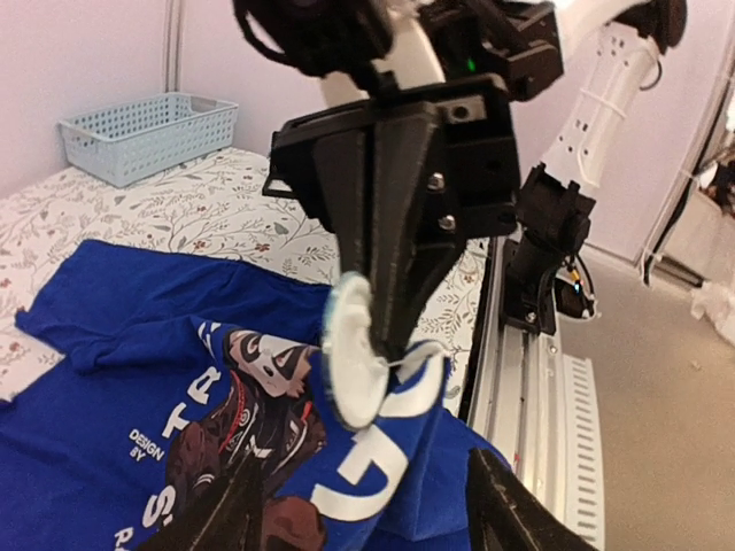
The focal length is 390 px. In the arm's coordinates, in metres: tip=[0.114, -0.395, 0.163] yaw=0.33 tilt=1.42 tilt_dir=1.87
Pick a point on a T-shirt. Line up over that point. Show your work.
T-shirt: pixel (187, 379)
Where the gripper would land: (364, 468)
Error right in the picture ≈ -0.112 m
Error up in the picture ≈ 0.128 m
Picture right, in the arm's axes = (cos(yaw), sin(yaw)) = (cos(0.33), sin(0.33)) = (0.946, 0.324)
Picture up, in the arm's axes = (-sin(yaw), cos(yaw)) = (-0.324, 0.946)
Move = error right × picture right + error up × picture up = -0.112 × (0.946, 0.324) + 0.128 × (-0.324, 0.946) = (-0.147, 0.085) m
Goal = tip + move = (0.114, -0.395) + (-0.147, 0.085) = (-0.033, -0.310) m
Distance to move = √((-0.147)² + 0.085²) = 0.170 m
Lined up before the move (within 0.02 m)? 0.170 ≥ 0.02, so no
